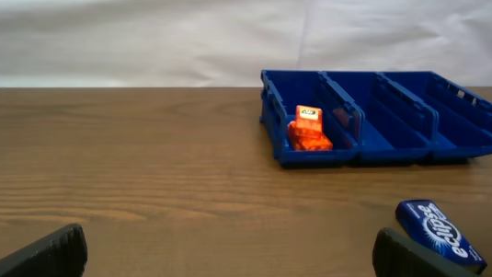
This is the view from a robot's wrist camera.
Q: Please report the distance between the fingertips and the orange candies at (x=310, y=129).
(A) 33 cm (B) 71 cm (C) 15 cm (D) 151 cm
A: A
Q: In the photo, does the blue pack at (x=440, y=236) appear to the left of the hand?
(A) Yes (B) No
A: B
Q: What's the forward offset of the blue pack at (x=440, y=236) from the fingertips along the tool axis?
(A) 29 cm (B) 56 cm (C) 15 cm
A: C
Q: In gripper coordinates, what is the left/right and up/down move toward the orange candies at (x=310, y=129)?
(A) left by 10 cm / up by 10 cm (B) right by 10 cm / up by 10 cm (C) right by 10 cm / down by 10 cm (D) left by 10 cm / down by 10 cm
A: C
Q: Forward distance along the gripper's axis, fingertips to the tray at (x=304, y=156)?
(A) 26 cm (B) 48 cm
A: A
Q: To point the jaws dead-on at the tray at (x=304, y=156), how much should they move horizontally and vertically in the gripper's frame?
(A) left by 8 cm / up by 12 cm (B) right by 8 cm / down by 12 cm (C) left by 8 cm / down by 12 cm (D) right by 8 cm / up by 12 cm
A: B
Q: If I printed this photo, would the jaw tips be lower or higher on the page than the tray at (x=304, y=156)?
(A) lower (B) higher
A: A
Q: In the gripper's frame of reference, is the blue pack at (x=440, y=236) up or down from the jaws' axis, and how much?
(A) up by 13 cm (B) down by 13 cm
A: B
